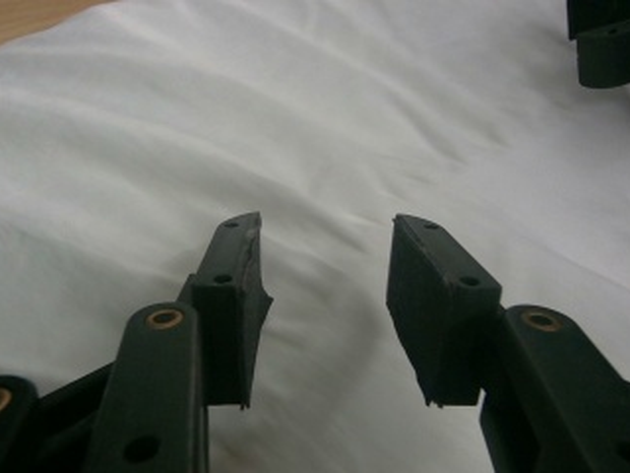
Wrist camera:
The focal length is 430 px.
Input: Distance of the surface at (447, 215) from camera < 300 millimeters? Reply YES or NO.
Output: YES
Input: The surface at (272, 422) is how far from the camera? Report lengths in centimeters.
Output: 14.0 centimeters
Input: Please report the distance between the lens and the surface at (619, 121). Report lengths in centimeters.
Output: 26.6 centimeters
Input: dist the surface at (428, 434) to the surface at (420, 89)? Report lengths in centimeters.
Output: 18.8 centimeters
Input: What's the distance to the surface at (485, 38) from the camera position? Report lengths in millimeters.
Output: 296 millimeters
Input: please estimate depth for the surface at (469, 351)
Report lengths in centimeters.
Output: 8.0 centimeters
